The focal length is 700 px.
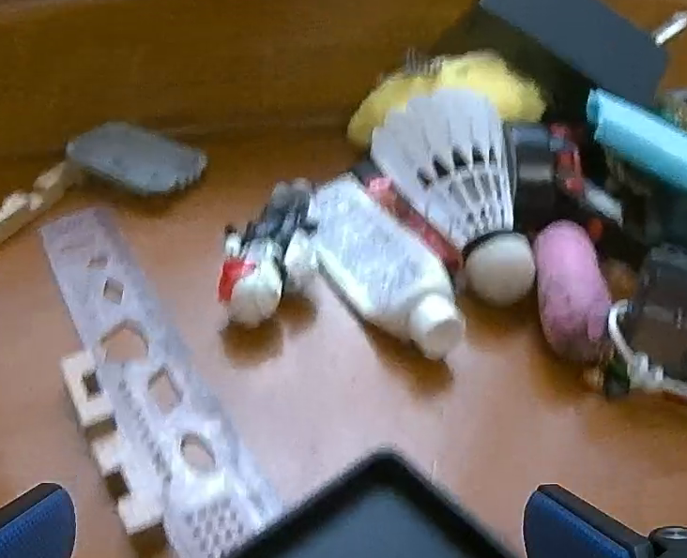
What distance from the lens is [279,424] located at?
0.719 feet

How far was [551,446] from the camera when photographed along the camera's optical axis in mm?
213

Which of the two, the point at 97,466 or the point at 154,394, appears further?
the point at 154,394

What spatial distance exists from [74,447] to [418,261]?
0.138 m

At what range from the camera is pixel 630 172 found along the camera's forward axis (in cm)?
29.1

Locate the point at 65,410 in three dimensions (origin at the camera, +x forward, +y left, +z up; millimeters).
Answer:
(221, 94, -44)

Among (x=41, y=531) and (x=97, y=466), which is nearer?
(x=41, y=531)

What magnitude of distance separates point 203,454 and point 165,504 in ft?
0.070

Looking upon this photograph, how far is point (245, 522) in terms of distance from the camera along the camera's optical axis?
18.8 cm

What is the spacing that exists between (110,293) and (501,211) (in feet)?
0.523

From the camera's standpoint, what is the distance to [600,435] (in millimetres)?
216

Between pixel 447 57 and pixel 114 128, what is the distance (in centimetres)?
18.1

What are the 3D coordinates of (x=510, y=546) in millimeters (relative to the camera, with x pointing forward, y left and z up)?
(184, -47, -74)

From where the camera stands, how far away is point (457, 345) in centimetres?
24.2

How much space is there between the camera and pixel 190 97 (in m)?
0.366

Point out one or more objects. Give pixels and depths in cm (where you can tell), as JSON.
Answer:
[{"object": "clear stencil ruler", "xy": [152, 393]}, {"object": "white shuttlecock", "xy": [452, 163], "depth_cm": 28.2}, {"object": "white tube", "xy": [387, 266], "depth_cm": 26.7}]

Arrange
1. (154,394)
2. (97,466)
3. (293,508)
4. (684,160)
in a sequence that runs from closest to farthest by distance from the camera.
(293,508)
(97,466)
(154,394)
(684,160)

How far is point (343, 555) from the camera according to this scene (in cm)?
17.9
